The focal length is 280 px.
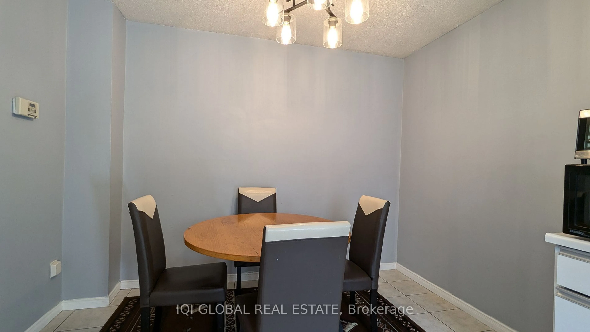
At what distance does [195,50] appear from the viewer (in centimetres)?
275

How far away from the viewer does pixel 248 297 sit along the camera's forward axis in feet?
5.01

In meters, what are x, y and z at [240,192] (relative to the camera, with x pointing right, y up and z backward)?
(-0.52, -0.25, -2.63)

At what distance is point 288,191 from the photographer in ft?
9.87

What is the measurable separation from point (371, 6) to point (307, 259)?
208cm

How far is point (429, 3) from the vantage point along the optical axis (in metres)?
2.20

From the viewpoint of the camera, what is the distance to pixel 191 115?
9.02ft

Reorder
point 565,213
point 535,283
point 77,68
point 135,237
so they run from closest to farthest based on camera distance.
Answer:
point 565,213 → point 135,237 → point 535,283 → point 77,68

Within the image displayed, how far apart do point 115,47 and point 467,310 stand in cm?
367

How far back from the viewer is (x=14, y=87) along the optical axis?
5.42ft

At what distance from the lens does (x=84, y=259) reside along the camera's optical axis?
7.39 feet

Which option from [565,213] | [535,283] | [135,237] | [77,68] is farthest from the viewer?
[77,68]

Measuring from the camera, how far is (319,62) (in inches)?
122

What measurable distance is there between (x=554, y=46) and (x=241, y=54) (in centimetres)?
250

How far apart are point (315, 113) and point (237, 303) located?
7.04 ft

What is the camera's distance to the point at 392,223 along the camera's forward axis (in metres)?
3.34

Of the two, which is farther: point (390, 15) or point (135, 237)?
point (390, 15)

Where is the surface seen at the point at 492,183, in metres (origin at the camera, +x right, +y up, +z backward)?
(1.55, -0.14, -2.20)

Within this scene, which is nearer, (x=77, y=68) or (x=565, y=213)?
(x=565, y=213)

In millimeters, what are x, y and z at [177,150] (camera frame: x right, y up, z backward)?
(-1145, 148, -2715)

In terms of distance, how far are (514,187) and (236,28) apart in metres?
2.71

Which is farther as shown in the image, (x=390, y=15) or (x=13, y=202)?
(x=390, y=15)

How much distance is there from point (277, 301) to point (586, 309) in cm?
122
